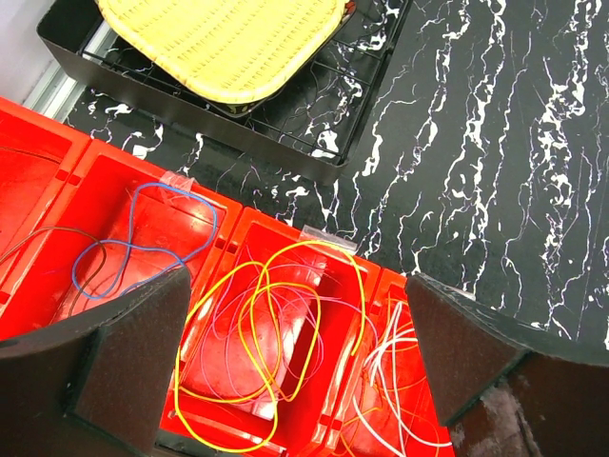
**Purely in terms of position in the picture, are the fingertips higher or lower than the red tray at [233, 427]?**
Higher

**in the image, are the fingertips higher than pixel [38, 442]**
Yes

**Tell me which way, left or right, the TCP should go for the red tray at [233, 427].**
Left

